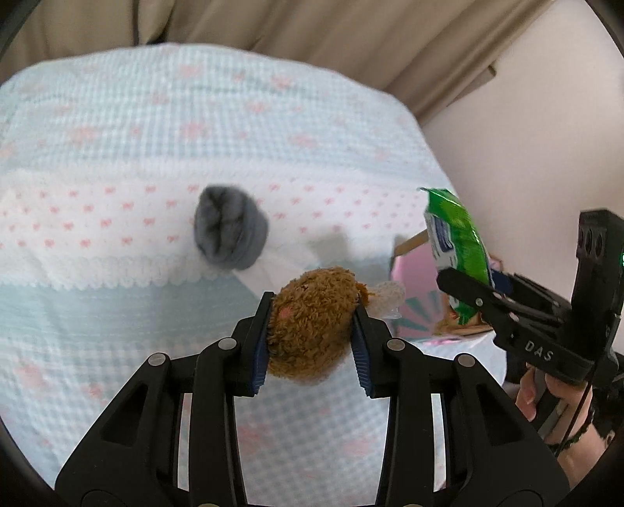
Compute the depth of the spot at pixel (160, 79) in camera coordinates.
32.2 centimetres

What's the depth of the spot at pixel (344, 168) in this frame?
46.1 centimetres

what depth is the spot at pixel (297, 188) at
38.1 centimetres

Tell me the distance from the viewpoint to the brown plush toy near (312, 332).
9.6 centimetres

Find the distance between the spot at pixel (160, 79) and the grey sock roll near (230, 229).
38.2 centimetres

What's the distance to the grey sock roll near (230, 229) from the camera position?
24.1 centimetres

Which is more close to camera, the spot at pixel (279, 282) or the spot at pixel (261, 116)?
the spot at pixel (279, 282)

Find the depth of the spot at pixel (232, 268).
27.8 centimetres

